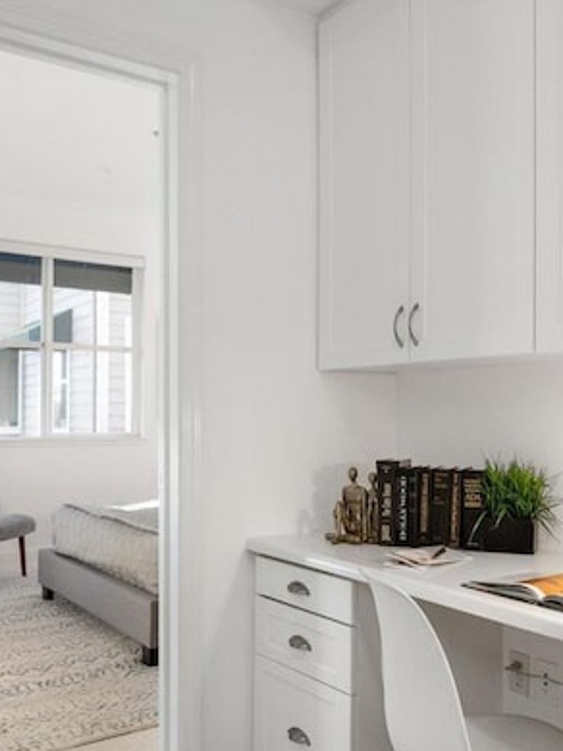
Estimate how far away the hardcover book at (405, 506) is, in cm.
237.1
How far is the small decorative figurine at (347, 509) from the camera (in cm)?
241.2
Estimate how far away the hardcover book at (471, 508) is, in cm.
231.1
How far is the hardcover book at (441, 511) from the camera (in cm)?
235.7
